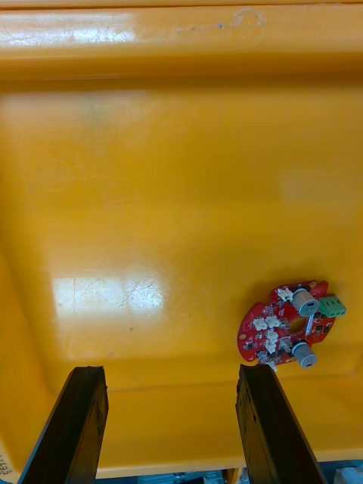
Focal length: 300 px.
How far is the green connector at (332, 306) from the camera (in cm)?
23.2
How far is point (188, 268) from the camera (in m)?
0.223
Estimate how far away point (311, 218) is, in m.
0.210
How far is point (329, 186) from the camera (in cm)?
20.1
